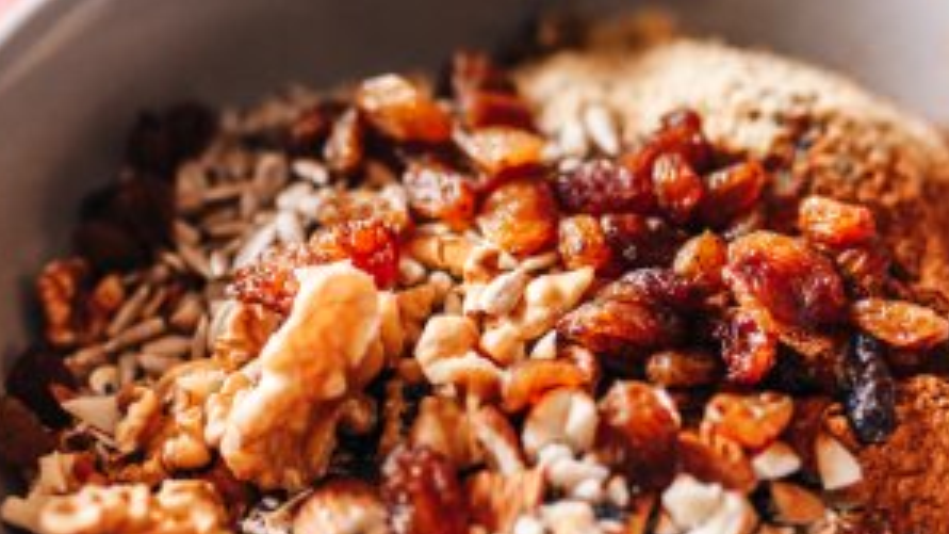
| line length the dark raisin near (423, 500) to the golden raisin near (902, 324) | 6 cm |
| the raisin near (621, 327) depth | 30 cm |
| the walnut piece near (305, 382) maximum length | 3 cm |
